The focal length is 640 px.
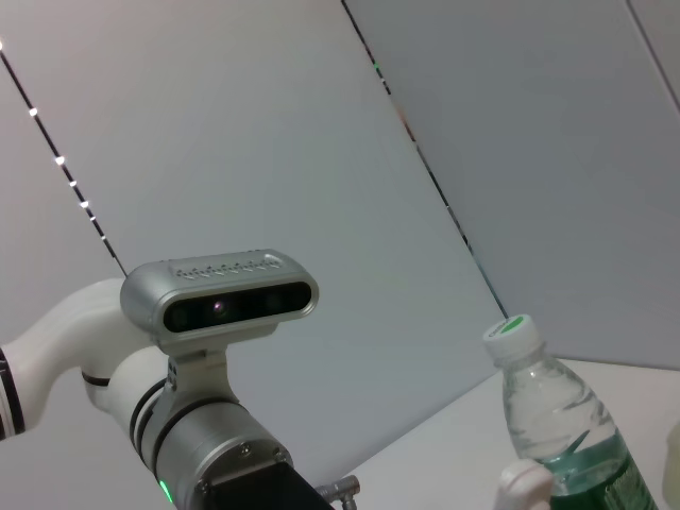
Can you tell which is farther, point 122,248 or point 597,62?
point 122,248

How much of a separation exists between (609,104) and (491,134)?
173 mm

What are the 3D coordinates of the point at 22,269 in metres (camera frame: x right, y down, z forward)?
(-0.358, 0.014, 0.718)

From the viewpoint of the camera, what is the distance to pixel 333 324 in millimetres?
811

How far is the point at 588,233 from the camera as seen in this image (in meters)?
0.636

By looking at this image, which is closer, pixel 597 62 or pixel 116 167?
pixel 597 62

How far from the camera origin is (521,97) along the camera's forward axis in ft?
2.038

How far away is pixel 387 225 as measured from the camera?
2.734 ft

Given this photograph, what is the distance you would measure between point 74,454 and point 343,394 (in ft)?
1.034

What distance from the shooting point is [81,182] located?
0.735m

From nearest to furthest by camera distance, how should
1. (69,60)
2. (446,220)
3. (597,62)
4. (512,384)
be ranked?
1. (512,384)
2. (597,62)
3. (69,60)
4. (446,220)

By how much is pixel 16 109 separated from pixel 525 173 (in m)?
0.557

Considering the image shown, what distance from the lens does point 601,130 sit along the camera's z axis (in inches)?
21.77

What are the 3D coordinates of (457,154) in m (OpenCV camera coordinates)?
(0.133, -0.123, 0.775)

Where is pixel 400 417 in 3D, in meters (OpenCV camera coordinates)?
(0.068, 0.206, 0.829)

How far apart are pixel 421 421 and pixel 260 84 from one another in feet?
1.552

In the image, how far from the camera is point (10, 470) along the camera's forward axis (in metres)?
0.706

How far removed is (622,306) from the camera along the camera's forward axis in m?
0.649

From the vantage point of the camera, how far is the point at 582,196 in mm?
616

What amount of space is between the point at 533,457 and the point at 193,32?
0.628m

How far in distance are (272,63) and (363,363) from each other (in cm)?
39.4

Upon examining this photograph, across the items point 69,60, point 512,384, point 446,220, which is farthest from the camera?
point 446,220

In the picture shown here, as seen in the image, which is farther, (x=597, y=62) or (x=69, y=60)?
(x=69, y=60)
